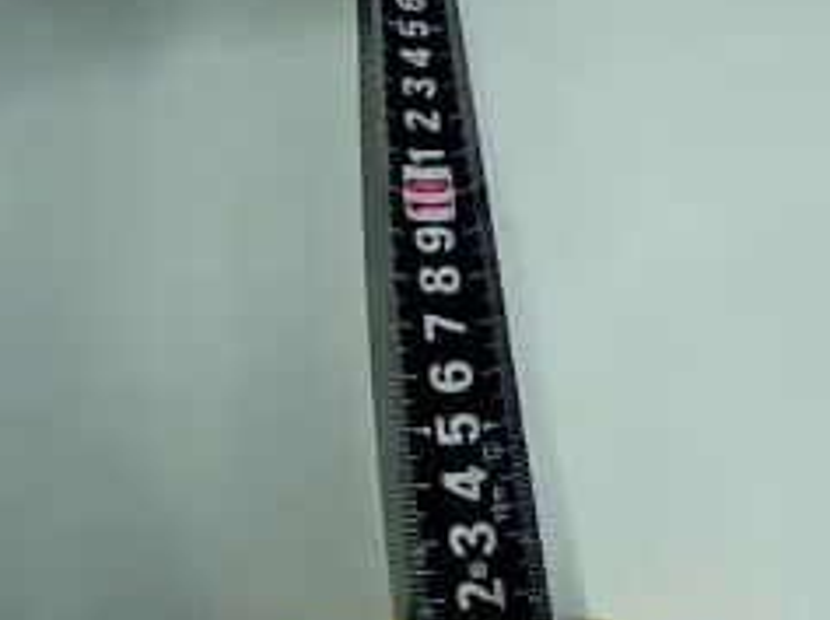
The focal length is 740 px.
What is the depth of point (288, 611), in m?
0.13
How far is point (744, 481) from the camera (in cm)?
13.7
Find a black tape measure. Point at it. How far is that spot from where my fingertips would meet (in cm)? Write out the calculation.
Where the fingertips would meet: at (495, 616), depth ≈ 12.5 cm
Black tape measure: at (457, 460), depth ≈ 12.6 cm
Forward = object depth - fingertip depth = 12.6 - 12.5 = 0.1 cm
Right of the fingertips ≈ -0.7 cm
Down from the fingertips ≈ -3.0 cm
Straight-line distance = √(forward² + right² + down²) = √(0.1² + (-0.7)² + (-3.0)²) = 3.1 cm
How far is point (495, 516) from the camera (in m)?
0.12
